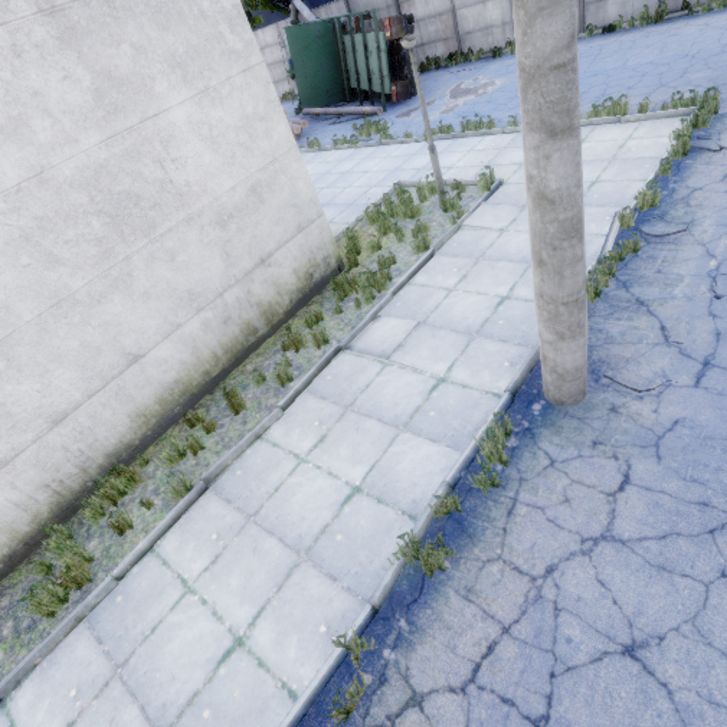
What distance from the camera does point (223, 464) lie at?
6.59 m

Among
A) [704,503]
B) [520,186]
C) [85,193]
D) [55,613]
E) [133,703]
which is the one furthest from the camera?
[520,186]

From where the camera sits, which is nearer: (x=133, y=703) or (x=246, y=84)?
(x=133, y=703)

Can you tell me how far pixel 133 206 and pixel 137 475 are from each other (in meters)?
4.00

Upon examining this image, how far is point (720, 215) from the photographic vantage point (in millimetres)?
7282

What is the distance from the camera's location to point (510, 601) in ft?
13.6

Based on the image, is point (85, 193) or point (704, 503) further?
point (85, 193)

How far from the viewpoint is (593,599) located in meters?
3.95

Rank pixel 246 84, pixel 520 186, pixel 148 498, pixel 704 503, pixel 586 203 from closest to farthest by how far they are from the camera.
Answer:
pixel 704 503, pixel 148 498, pixel 246 84, pixel 586 203, pixel 520 186

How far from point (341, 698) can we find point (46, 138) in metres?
7.00

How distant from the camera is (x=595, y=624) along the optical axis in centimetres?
382

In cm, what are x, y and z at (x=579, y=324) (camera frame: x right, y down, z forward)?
(225, -40, 478)

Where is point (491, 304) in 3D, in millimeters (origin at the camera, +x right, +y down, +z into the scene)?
(2085, -951, 7469)

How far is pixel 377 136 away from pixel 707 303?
13730mm

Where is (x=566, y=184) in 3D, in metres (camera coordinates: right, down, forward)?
(1.70, -1.49, 3.86)

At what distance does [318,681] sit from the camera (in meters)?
4.05

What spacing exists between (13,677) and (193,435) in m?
3.29

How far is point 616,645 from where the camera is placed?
3.66 metres

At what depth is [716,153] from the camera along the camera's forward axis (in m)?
8.68

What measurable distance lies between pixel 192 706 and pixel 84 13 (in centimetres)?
787

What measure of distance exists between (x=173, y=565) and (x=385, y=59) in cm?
1877

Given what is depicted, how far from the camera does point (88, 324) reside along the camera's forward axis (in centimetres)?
652

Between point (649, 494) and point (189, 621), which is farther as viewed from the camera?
point (189, 621)
